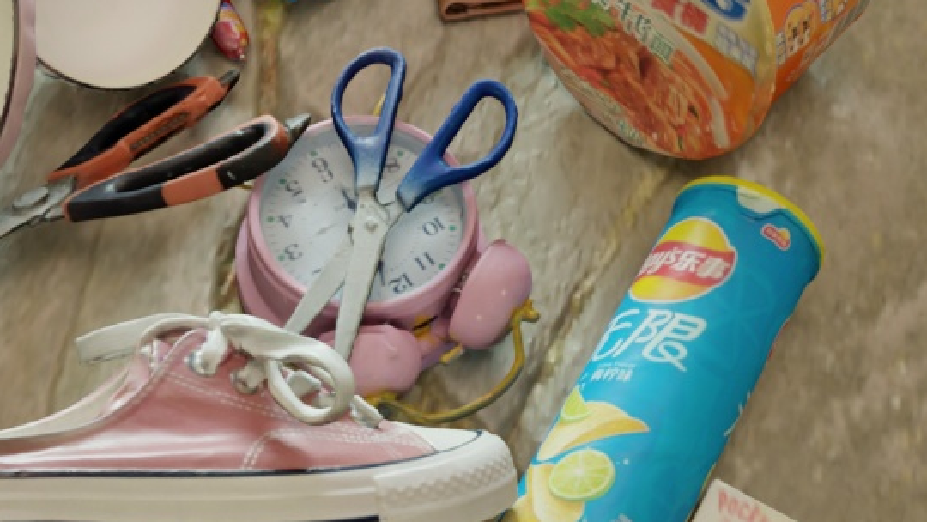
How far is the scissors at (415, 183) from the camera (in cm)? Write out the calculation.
Opposite edges: (389, 48), (301, 333)
Actual size across the line of sight ≈ 12.9 cm
Size in the image = √((389 − 301)² + (333 − 48)²) = 298 px
Focal length ≈ 1580 px
Depth = focal length × actual size ÷ size in the image = 1580 × 12.9 ÷ 298 = 68.4 cm
